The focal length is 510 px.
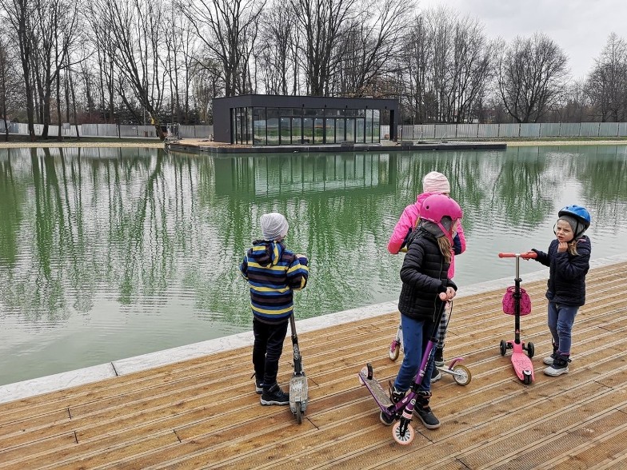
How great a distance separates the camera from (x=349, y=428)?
10.5 ft

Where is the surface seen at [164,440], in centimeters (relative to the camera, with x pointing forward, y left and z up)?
(310, 90, -124)

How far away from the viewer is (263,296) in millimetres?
3337

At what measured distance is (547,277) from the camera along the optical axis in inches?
249

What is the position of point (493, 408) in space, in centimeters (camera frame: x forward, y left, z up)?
(344, -122, -117)

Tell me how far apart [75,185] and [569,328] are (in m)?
16.4

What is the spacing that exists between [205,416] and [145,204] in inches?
434

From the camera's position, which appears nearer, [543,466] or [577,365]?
[543,466]

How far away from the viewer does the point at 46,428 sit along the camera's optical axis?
324 centimetres

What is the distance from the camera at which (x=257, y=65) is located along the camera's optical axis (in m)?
55.3

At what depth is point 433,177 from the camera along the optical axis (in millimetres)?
3518

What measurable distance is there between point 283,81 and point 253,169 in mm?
33165

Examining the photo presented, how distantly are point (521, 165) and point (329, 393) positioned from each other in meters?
23.5

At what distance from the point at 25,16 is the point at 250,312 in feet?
154

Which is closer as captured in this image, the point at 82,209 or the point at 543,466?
the point at 543,466

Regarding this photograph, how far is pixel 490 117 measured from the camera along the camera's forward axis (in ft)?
223

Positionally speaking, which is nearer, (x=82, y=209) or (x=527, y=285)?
(x=527, y=285)

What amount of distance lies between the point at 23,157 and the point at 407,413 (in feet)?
99.3

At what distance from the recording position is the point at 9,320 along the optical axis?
6.06 meters

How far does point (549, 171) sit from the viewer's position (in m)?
22.0

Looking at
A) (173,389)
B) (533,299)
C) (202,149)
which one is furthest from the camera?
(202,149)

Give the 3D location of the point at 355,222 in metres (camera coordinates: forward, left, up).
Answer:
(11.20, -0.92, 0.27)

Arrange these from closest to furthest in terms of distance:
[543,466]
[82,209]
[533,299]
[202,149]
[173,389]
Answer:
[543,466] → [173,389] → [533,299] → [82,209] → [202,149]
